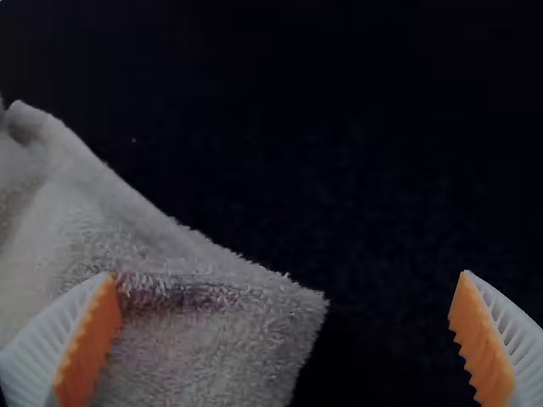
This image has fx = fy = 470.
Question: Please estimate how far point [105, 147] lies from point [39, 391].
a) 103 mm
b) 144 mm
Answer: b

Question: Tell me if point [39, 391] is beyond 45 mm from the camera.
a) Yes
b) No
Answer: a

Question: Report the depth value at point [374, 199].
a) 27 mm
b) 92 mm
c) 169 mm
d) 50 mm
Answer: c

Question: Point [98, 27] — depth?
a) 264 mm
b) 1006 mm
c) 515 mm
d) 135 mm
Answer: a

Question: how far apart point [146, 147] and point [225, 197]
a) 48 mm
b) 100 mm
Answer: a

